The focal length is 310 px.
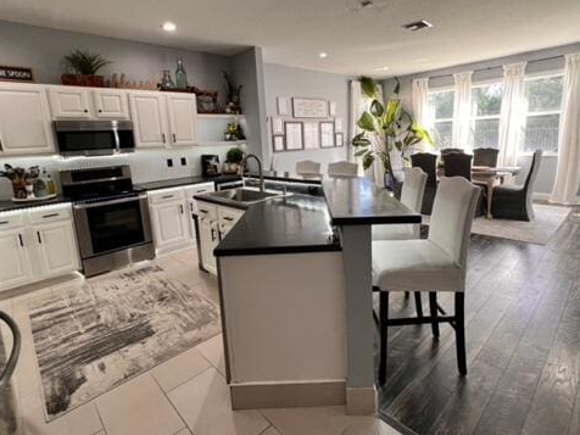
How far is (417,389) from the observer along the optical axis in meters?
1.73

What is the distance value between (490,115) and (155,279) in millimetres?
6550

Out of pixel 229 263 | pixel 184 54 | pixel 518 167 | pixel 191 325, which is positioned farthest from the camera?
pixel 518 167

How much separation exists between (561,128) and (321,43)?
439 centimetres

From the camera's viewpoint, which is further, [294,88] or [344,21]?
[294,88]

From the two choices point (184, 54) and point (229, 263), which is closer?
point (229, 263)

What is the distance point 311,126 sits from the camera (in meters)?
6.10

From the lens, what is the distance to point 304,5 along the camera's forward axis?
2.82 m

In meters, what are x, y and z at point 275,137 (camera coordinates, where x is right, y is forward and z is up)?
(-0.24, 5.53, 1.49)

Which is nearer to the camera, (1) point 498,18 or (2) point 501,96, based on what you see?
(1) point 498,18

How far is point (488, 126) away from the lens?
233 inches

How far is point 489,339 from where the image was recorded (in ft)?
6.75

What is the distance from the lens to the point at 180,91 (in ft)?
13.2

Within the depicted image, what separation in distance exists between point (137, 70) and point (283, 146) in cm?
263

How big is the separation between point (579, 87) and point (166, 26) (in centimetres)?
626

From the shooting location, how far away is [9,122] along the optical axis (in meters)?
3.01

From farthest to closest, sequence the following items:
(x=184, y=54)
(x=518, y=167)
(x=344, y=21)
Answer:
1. (x=518, y=167)
2. (x=184, y=54)
3. (x=344, y=21)

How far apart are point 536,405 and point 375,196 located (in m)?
1.31

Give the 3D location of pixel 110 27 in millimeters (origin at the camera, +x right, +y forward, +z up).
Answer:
(-1945, 3284, 2077)

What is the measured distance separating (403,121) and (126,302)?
22.1 feet

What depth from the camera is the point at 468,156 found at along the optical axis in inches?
168

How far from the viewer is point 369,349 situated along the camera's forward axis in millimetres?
1532

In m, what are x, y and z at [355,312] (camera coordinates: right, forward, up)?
(0.31, 1.49, -0.44)
